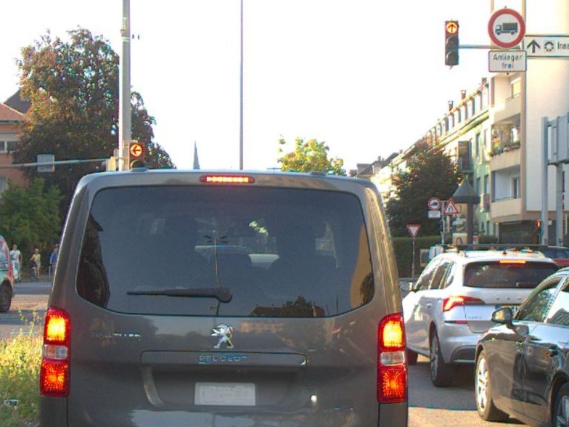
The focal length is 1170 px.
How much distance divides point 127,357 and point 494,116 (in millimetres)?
69061

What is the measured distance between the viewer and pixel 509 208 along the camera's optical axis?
6966cm

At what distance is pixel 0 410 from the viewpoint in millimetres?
9548

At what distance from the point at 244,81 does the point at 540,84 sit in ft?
65.7

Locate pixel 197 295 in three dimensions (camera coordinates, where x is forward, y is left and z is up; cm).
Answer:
(553, 41, -37)

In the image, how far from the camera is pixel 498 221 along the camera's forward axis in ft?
237

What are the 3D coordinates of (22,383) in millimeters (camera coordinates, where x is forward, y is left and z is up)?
(10364, 2324, -1436)

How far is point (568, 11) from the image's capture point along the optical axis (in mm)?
67741

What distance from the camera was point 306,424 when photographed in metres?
5.48

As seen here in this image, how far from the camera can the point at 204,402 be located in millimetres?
5474

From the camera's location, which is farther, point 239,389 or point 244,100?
point 244,100

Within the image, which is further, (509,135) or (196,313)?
(509,135)

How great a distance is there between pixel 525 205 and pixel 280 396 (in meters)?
63.3

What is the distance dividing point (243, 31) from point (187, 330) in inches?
2039

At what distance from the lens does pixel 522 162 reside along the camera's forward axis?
6733 cm

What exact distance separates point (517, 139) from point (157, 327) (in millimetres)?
64320

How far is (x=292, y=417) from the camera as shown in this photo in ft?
17.9

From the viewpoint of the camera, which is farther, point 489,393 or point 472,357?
point 472,357

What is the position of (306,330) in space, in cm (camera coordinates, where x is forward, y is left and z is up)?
(549, -10, -52)

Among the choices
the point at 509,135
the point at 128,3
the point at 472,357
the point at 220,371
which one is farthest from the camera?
the point at 509,135

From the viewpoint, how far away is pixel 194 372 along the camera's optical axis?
5.45m

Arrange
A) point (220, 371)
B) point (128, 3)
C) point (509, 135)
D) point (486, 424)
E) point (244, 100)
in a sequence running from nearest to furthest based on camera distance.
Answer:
point (220, 371)
point (486, 424)
point (128, 3)
point (244, 100)
point (509, 135)

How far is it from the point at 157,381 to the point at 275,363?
22.1 inches
